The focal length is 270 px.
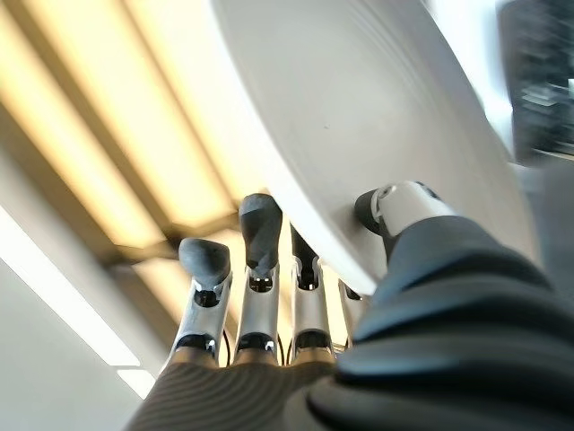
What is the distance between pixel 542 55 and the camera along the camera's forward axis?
0.341 m

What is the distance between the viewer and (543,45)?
1.095 feet

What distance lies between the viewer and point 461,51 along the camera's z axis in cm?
43.3

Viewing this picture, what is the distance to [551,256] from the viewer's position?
0.449 meters

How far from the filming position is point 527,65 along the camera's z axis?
36.4 centimetres

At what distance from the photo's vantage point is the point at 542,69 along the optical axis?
1.147 ft

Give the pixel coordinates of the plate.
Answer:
[376, 117]

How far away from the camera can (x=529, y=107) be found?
0.388 m
